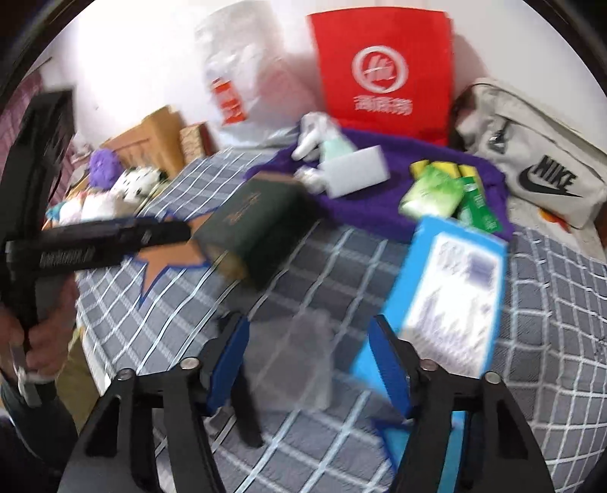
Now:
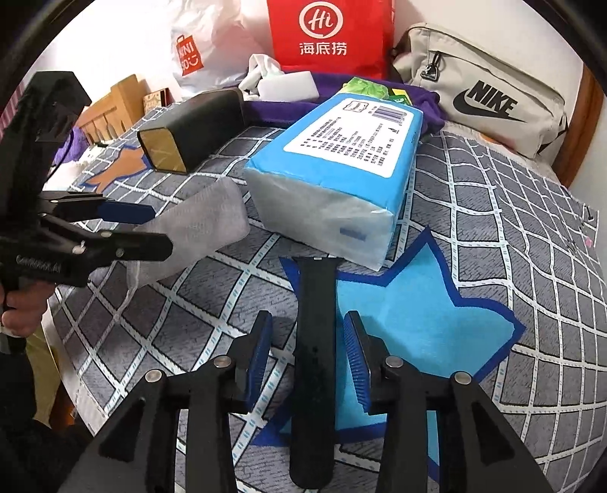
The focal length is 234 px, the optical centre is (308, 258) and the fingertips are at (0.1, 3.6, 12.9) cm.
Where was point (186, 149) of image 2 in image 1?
[254, 264]
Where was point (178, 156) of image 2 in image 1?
[246, 272]
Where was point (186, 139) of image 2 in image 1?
[254, 257]
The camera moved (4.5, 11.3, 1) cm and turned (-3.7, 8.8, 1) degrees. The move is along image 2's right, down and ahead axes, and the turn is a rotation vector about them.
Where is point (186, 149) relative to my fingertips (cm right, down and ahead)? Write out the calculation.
In image 1: (254, 264)
Lens distortion: too large to triangulate
Depth ≈ 20.2 cm
Right of the camera ≈ -12.8 cm
Down from the camera ≈ -11.4 cm
From the fingertips = (right, down, depth) - fingertips = (-12.8, -11.4, 20.2) - (0.1, 3.6, 12.9) = (-12.9, -15.0, 7.3) cm
Between the fingers? no
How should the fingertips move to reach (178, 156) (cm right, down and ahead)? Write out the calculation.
In image 1: (246, 272)
Lens distortion: too large to triangulate
Depth ≈ 19.9 cm
Right of the camera ≈ -13.4 cm
Down from the camera ≈ -10.6 cm
From the fingertips = (right, down, depth) - fingertips = (-13.4, -10.6, 19.9) - (0.1, 3.6, 12.9) = (-13.5, -14.2, 7.0) cm
Between the fingers? no
